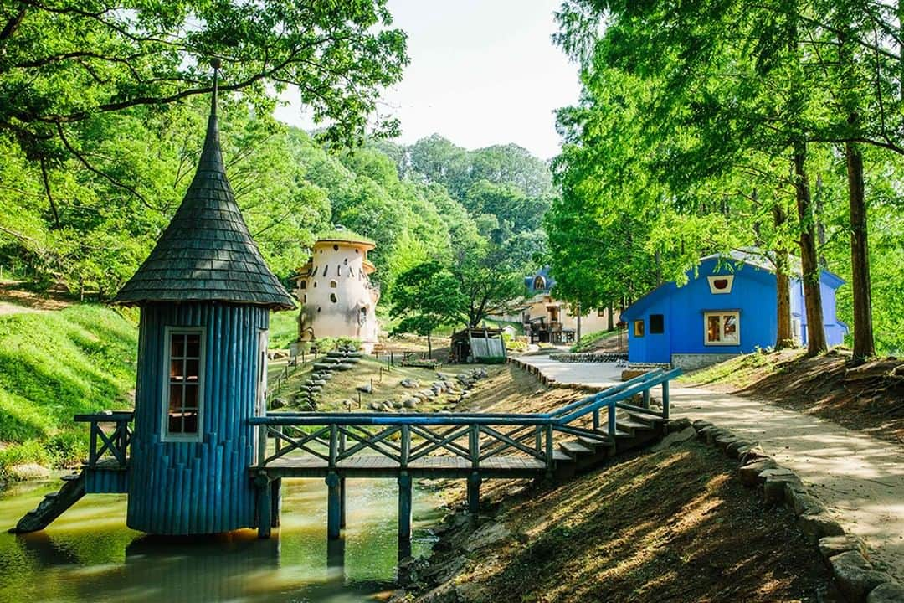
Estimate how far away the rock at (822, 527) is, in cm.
492.2
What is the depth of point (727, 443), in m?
8.234
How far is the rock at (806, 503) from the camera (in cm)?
539.8
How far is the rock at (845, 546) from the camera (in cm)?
455.9
